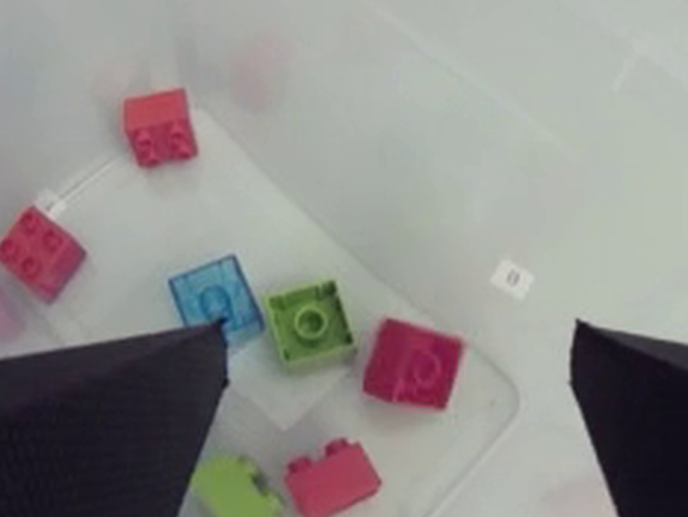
The real-world width of the pink brick seen at 411,364 is close to 36 millimetres.
In the depth comparison of the pink brick seen at 411,364 and the container seen at 465,54, the closer one is the container.
